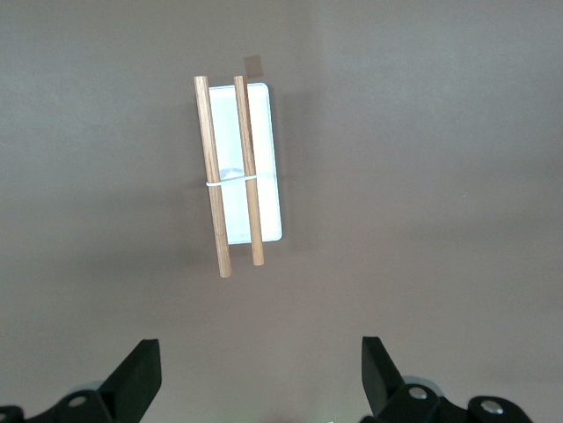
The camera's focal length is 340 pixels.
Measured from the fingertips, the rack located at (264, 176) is 38.4 cm away.
